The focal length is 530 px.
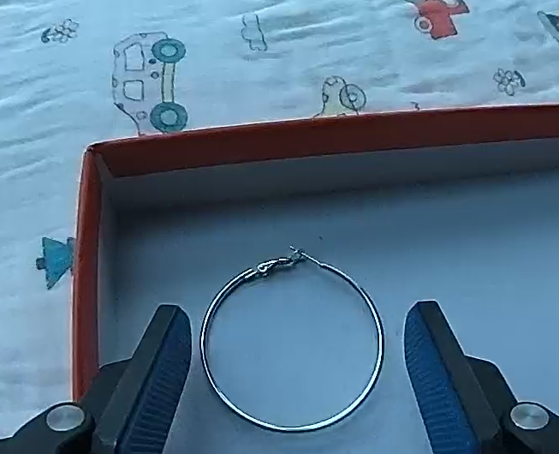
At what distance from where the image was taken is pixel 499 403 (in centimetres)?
8.2

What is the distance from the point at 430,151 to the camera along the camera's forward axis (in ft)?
0.517

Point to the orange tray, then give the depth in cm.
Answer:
(357, 130), 14.7 cm

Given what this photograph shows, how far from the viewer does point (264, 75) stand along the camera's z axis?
0.187 m

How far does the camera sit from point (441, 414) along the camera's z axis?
0.092 meters

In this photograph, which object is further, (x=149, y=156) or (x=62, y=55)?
(x=62, y=55)

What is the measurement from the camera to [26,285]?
144mm

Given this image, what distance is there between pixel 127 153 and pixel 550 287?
135mm

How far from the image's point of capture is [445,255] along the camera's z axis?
0.517ft

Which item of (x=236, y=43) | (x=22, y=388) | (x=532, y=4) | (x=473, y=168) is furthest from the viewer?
(x=532, y=4)

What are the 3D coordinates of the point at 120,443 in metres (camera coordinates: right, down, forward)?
(-0.025, 0.035, 0.077)

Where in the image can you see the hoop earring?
[293, 343]

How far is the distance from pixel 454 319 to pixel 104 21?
0.171 m

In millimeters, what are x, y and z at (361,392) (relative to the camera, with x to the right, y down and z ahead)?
(22, 45, 136)

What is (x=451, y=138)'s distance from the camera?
0.510ft

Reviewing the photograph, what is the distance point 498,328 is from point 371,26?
131 mm

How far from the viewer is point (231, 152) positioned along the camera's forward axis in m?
0.143

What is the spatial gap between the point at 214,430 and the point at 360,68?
138 mm

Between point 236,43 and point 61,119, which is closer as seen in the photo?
point 61,119
